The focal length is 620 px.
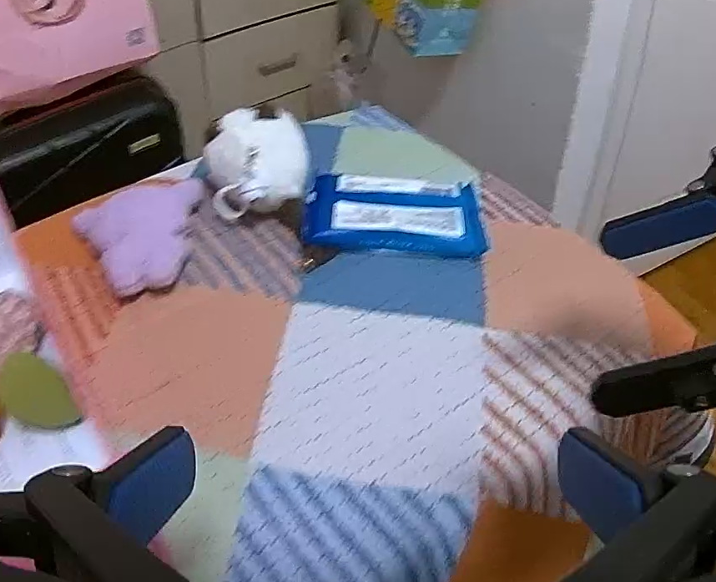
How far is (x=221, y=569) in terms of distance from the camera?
10.80 inches

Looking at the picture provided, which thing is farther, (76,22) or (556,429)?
(76,22)

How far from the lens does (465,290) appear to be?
0.416 meters

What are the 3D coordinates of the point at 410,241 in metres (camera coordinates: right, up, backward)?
(0.036, 0.034, -0.433)

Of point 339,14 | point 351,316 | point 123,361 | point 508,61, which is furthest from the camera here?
point 339,14

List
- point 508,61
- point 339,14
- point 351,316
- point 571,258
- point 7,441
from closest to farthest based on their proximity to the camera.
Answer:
point 7,441 < point 351,316 < point 571,258 < point 508,61 < point 339,14

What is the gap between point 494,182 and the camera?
0.518 m

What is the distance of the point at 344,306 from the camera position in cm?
40.5

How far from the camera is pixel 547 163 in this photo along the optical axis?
1.006 meters

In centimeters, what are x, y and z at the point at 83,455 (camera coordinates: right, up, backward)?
(-15.1, -9.0, -31.2)

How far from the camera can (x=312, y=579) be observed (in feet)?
0.890

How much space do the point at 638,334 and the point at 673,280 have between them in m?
1.163

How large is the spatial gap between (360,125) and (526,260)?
233mm

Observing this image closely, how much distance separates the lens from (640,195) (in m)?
1.149

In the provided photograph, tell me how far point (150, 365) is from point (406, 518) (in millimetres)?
180

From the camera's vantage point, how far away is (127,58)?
88.6 cm

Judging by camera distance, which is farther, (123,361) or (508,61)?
(508,61)

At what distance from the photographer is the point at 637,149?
104.5 cm

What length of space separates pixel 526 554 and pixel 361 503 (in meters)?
0.088

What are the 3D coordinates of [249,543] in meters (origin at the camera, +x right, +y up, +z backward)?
(-0.054, -0.123, -0.285)

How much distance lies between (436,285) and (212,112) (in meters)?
0.982

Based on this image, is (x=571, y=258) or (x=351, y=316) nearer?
(x=351, y=316)

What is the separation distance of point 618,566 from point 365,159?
0.493m
